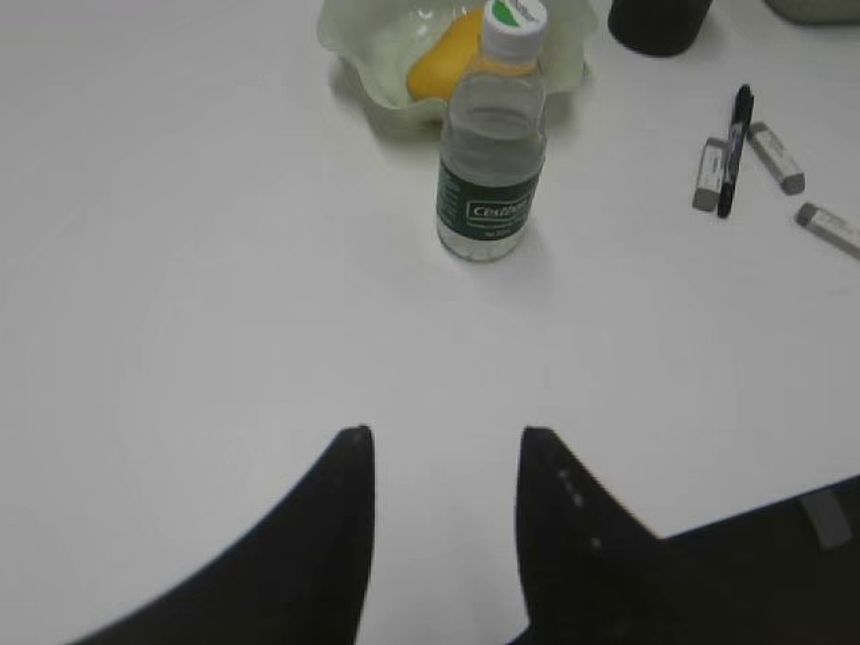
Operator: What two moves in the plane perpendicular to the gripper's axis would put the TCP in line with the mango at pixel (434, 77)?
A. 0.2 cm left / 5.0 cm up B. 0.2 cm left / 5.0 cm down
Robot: A.
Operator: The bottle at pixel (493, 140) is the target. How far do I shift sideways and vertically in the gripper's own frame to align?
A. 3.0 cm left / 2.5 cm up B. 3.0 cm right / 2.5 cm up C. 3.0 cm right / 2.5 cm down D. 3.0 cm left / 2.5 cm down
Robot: B.
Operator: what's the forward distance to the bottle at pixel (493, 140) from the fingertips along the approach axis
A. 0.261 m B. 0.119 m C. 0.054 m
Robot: A.
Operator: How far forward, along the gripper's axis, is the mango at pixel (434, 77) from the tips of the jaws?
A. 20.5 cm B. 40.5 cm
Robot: B.
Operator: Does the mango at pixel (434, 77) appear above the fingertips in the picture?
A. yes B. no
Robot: A.
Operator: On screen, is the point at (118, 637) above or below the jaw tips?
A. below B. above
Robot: A.
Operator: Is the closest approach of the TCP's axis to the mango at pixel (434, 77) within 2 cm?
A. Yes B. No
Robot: B.
